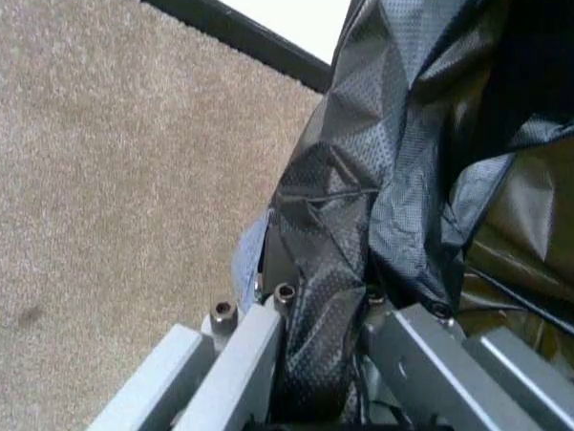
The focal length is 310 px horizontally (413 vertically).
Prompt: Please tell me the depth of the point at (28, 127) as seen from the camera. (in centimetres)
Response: 32.6 cm

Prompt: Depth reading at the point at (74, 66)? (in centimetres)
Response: 35.8 cm

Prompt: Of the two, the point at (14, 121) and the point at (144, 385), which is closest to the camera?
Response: the point at (144, 385)

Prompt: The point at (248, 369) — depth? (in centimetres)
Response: 7.0 cm

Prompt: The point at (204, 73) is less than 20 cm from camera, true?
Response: no

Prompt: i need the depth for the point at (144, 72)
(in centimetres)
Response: 40.3 cm

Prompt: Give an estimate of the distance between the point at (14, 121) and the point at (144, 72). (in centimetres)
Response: 14.6 cm

